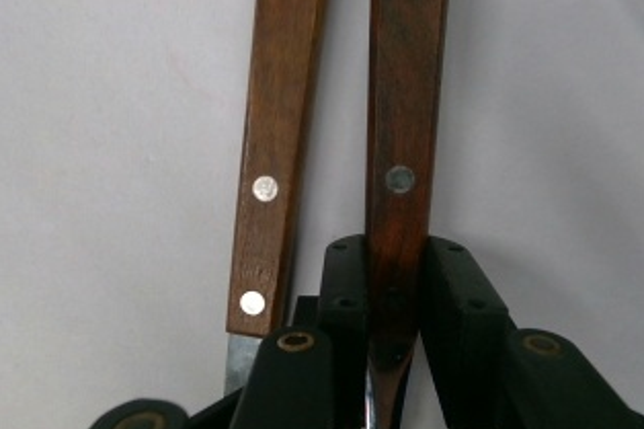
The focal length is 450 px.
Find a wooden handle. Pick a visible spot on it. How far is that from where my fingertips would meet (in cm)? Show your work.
Where the fingertips would meet: pixel (383, 264), depth ≈ 11.2 cm
Wooden handle: pixel (279, 44), depth ≈ 9.8 cm
Forward = object depth - fingertip depth = 9.8 - 11.2 = -1.4 cm
Right of the fingertips ≈ -2.4 cm
Down from the fingertips ≈ -4.9 cm
Total distance = √(forward² + right² + down²) = √((-1.4)² + (-2.4)² + (-4.9)²) = 5.6 cm
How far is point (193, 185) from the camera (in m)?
0.114
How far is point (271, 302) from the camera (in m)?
0.102
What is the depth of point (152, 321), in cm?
11.9
